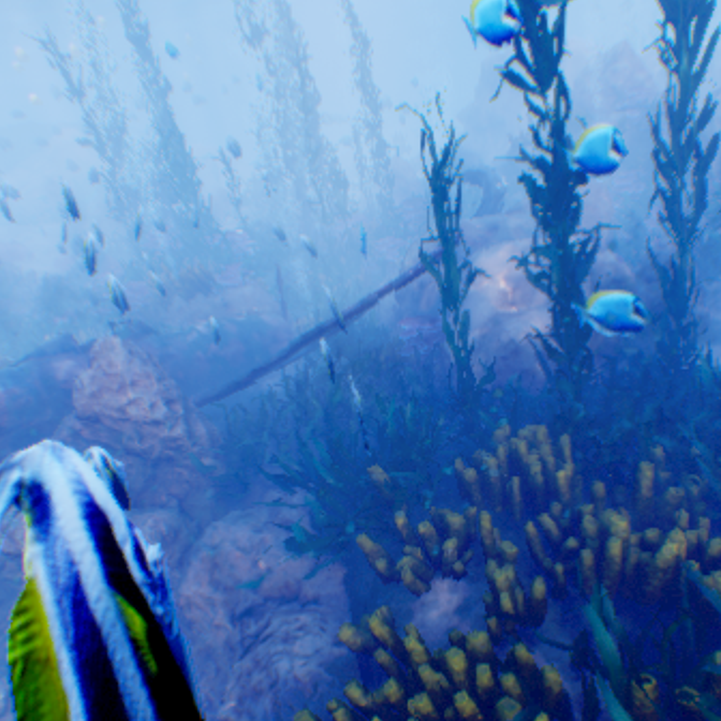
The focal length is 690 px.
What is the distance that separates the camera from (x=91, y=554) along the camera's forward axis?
68cm

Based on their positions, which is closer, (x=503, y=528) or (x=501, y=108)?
(x=503, y=528)

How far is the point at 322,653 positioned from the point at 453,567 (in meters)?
1.52

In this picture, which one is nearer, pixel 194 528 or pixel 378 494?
pixel 378 494

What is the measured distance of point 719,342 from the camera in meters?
12.3

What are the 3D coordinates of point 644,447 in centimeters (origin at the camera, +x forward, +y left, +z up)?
(672, -292, -91)

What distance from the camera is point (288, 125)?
24922 mm

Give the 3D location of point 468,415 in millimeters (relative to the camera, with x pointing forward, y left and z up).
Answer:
(8711, -1421, -755)

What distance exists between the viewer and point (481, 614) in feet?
16.2

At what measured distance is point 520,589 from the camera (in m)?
5.13

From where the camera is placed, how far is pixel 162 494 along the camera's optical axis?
33.6 ft

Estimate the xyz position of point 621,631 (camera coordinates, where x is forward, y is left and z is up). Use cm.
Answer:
(456, -188, -196)

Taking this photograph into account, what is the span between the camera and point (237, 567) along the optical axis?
832 centimetres

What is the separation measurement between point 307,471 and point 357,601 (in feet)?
9.68

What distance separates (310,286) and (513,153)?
8.70m

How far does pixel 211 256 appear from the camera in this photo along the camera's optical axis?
21348mm

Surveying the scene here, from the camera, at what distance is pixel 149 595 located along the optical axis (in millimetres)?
804

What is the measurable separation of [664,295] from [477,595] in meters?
5.19

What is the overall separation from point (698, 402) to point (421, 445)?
340cm

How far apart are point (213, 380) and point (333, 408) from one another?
374 cm

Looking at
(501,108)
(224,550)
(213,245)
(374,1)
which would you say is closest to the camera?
(224,550)

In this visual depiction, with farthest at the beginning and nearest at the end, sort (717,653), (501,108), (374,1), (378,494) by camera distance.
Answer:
1. (374,1)
2. (501,108)
3. (378,494)
4. (717,653)

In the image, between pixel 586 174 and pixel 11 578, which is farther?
pixel 11 578
